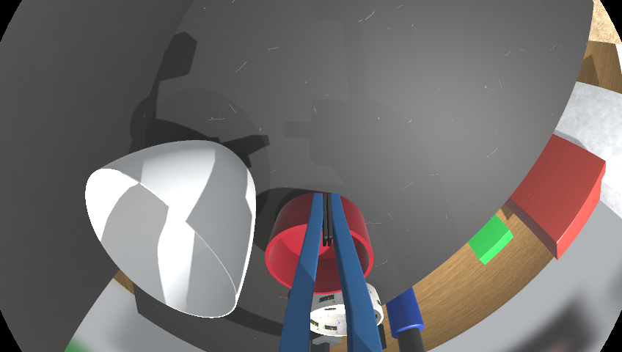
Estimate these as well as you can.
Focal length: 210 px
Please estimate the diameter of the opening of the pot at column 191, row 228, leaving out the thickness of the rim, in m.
0.175
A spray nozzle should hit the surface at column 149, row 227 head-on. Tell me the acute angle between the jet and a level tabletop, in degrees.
9
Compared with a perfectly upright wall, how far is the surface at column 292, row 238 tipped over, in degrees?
90
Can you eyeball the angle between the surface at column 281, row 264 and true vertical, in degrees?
0
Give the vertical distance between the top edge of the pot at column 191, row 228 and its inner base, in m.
0.136
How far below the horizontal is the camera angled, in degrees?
65
